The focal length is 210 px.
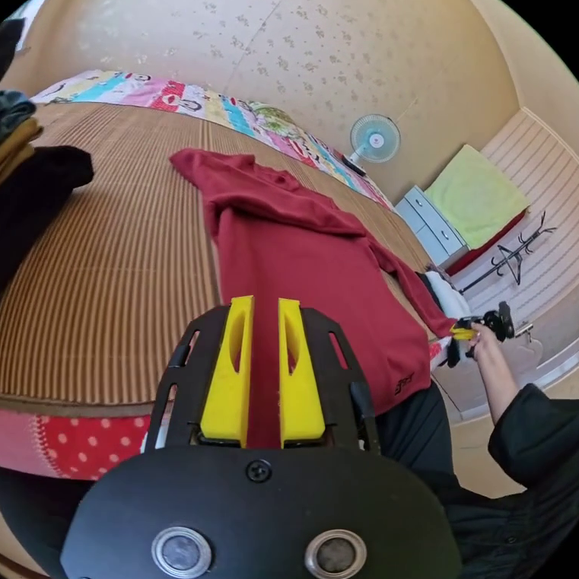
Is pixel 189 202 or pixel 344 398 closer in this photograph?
pixel 344 398

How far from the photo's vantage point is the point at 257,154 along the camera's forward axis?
25.31 inches

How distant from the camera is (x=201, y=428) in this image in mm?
57

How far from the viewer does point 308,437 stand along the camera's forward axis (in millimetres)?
59

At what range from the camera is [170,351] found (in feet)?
0.606

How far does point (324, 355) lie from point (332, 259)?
365mm

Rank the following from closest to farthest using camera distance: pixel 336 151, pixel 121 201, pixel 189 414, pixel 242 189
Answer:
pixel 189 414 → pixel 121 201 → pixel 242 189 → pixel 336 151

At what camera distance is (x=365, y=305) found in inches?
16.21

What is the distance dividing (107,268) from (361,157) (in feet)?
6.236

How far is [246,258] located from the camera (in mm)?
277

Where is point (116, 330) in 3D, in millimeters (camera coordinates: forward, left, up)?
(163, 167, -38)

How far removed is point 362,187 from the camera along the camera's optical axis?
4.212ft

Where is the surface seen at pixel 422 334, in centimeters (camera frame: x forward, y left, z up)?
(44.2, -31.1, -9.8)

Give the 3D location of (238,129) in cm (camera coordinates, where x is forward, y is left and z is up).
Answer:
(71.4, 18.7, 64.5)

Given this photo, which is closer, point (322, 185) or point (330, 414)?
point (330, 414)

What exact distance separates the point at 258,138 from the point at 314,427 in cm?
102.4

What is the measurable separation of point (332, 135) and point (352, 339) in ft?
6.112

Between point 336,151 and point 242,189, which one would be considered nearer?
point 242,189

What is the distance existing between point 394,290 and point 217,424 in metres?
0.630

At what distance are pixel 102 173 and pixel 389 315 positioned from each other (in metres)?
0.625

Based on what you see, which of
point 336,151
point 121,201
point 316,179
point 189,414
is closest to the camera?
point 189,414

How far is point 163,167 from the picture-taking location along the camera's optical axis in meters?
0.341

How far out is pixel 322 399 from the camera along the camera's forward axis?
0.230 feet
